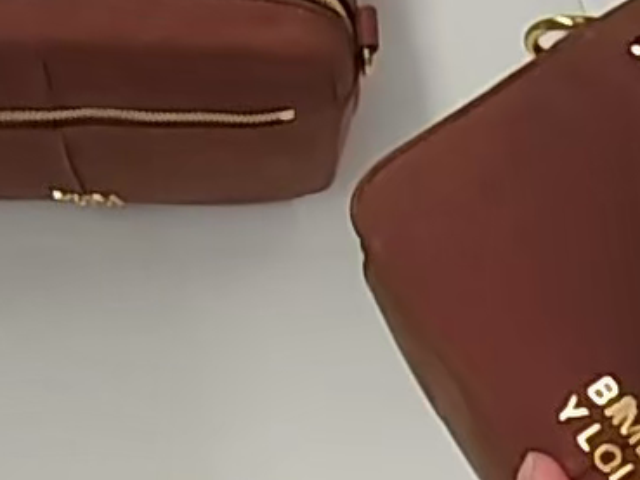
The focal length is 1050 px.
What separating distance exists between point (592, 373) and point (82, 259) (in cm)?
24.5

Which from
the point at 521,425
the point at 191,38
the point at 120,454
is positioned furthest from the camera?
the point at 120,454

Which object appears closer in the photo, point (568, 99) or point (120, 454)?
point (568, 99)

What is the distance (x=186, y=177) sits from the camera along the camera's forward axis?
393 millimetres

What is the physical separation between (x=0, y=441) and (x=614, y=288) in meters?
0.257

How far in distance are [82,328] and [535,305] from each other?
0.741 feet

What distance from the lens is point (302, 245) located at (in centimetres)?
42.5

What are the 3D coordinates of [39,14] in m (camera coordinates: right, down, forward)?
(-0.085, -0.068, 0.314)

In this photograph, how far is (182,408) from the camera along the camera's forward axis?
16.10 inches

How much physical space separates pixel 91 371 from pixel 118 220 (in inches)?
2.39

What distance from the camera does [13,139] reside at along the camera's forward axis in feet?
1.170

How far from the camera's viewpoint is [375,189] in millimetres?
267

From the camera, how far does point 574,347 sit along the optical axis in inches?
8.98

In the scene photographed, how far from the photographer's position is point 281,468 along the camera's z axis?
1.338 feet

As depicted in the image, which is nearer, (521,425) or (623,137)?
(521,425)

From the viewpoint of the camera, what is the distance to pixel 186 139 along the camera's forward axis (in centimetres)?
35.7

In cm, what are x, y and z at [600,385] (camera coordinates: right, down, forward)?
(5.9, 3.1, 22.3)

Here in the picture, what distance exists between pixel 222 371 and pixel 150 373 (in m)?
0.029

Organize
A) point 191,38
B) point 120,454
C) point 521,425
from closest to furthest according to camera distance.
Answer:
point 521,425, point 191,38, point 120,454

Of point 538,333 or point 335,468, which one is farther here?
point 335,468

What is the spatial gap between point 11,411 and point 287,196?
135 mm

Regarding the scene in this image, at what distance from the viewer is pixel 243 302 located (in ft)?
1.377

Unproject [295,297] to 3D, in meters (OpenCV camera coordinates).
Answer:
(-0.010, 0.023, 0.422)
